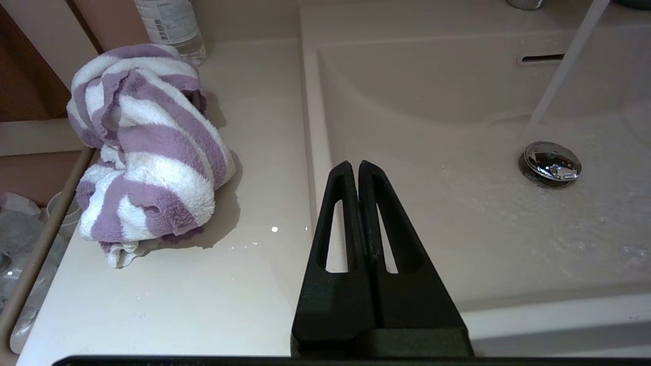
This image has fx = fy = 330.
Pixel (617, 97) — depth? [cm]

44.7 centimeters

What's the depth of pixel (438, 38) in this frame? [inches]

15.9 inches

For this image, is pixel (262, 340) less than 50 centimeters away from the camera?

Yes

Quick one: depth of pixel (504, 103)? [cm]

44.3 centimeters

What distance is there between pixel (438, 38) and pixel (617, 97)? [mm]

270 millimeters

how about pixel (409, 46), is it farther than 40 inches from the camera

No

